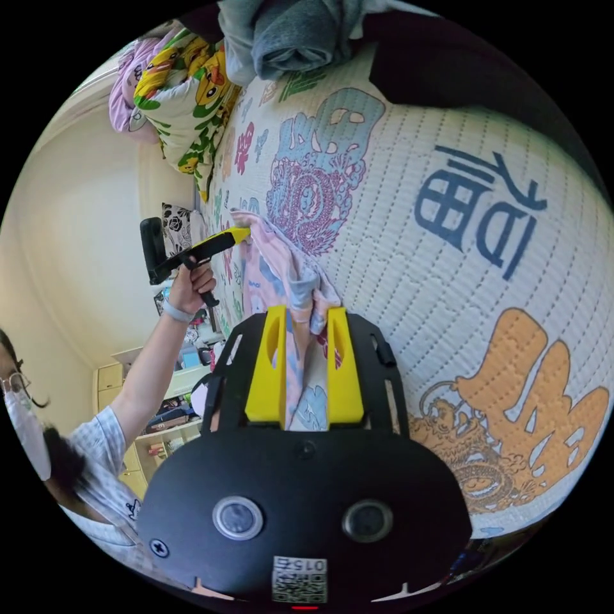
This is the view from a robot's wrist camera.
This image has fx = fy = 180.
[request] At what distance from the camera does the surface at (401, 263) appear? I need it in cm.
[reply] 9.4
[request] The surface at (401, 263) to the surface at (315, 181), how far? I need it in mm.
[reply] 105
